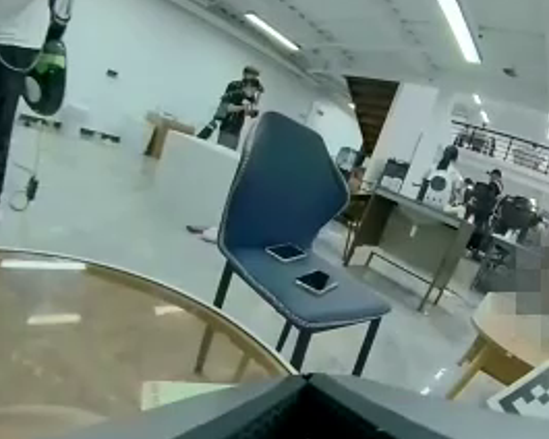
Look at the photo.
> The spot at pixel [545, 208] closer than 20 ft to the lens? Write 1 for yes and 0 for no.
1
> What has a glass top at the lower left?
A round table
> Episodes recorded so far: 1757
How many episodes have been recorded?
1757 episodes have been recorded so far.
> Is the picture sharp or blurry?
Somewhat blurry
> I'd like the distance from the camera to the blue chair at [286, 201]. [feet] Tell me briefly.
I'd say 3.1 ft.
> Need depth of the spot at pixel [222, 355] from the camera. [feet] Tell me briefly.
It's 1.4 ft away.
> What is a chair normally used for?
Sitting on
